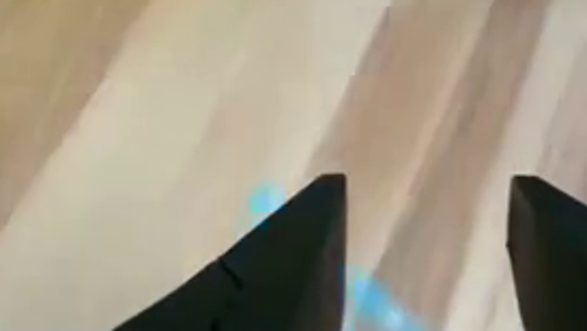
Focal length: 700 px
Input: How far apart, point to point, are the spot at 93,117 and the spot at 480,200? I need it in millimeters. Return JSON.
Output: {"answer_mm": 161}
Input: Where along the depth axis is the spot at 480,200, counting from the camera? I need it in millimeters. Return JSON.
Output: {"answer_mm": 294}
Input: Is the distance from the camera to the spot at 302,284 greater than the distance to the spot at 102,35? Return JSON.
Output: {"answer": false}
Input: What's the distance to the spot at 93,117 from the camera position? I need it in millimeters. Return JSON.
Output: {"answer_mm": 277}
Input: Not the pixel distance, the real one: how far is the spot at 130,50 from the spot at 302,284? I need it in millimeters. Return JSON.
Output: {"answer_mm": 231}
